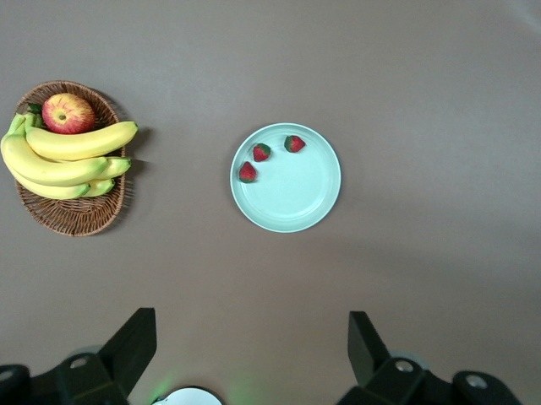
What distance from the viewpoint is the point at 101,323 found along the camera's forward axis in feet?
2.258

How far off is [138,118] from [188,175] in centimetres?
13.8

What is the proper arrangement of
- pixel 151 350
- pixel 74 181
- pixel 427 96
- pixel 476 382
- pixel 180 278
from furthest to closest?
pixel 180 278 → pixel 427 96 → pixel 74 181 → pixel 151 350 → pixel 476 382

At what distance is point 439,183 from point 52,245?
0.767 meters

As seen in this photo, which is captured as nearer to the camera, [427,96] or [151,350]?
[151,350]

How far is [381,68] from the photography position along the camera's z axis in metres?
0.573

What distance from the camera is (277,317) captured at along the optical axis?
0.675m

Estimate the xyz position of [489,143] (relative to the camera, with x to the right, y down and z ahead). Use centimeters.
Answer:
(39.7, -11.6, 59.4)

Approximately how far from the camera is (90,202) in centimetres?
62.7

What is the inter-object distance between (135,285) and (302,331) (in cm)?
35.6

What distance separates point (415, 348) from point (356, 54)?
1.948 feet

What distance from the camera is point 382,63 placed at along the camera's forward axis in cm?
57.1

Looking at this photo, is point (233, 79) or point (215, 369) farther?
point (215, 369)

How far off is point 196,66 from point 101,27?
0.177m

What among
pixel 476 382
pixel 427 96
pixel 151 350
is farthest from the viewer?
pixel 427 96

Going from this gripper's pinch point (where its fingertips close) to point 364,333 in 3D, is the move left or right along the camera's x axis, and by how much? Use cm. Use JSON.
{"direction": "right", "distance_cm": 4.6}

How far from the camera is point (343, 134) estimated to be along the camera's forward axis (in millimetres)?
598

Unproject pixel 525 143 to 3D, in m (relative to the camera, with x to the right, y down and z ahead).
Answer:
(0.461, -0.116, 0.593)

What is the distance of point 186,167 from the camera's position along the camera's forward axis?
61.7cm

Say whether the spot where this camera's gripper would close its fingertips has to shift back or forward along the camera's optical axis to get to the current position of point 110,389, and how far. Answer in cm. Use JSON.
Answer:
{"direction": "back", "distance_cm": 7.9}

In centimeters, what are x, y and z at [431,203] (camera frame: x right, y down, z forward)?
(30.1, -0.4, 61.9)

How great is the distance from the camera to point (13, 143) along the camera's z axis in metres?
0.528

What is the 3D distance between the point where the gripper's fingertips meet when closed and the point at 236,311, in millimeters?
537

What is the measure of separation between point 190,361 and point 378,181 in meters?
0.542

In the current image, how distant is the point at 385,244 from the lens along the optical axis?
2.090ft

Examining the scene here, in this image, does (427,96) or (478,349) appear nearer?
(427,96)

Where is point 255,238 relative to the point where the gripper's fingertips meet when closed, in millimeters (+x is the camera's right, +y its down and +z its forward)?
(-24, 1, 477)
